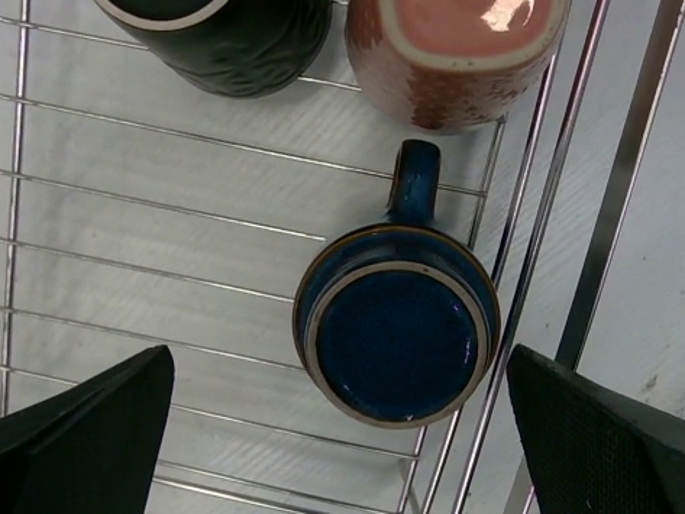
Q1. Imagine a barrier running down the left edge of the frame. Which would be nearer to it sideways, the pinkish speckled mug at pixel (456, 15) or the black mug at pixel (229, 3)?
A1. The black mug.

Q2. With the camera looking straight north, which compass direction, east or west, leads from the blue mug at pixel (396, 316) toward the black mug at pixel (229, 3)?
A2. West.

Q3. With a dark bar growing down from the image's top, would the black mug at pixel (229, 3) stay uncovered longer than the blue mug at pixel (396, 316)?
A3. No.

